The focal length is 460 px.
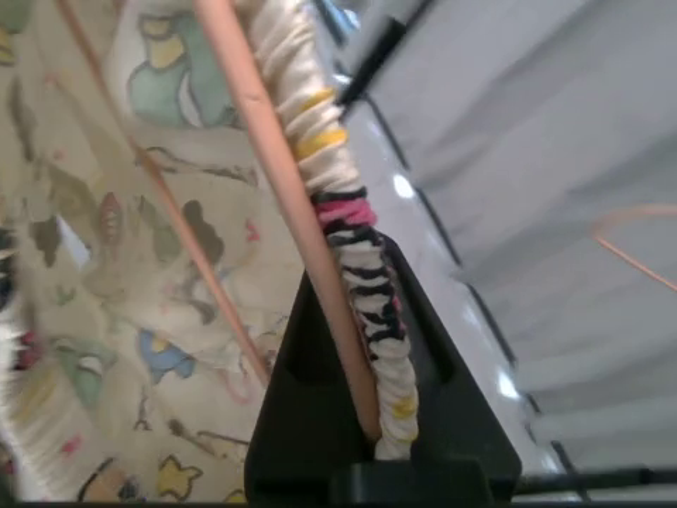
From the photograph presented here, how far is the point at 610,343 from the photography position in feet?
4.302

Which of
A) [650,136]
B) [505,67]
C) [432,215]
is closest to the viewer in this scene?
[650,136]

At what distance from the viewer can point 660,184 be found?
1167 millimetres

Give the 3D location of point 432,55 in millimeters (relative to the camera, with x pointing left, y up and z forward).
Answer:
(-313, 671, 1559)

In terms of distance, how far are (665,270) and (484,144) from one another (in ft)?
2.009

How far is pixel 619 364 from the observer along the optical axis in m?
1.273

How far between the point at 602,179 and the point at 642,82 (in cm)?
24.9

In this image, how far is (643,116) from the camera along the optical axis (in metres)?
1.153

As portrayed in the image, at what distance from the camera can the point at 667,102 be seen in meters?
1.107

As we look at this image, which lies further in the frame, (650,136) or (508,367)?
(508,367)

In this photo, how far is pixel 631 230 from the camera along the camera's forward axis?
1.249m

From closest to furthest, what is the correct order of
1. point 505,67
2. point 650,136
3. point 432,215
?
1. point 650,136
2. point 505,67
3. point 432,215

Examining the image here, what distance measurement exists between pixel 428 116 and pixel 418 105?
6.4cm

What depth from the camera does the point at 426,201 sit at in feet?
5.605

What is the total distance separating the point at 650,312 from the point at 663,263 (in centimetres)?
13.4

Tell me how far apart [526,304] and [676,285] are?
41.2 centimetres

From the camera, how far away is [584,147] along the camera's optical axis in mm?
1274

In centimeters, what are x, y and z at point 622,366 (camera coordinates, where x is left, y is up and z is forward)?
(-76.6, -30.3, 127.0)

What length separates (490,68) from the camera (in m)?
1.408

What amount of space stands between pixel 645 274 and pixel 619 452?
51.4 cm

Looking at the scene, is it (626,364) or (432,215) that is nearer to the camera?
(626,364)

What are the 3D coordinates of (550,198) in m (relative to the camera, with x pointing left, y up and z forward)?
(-0.621, 0.165, 1.377)
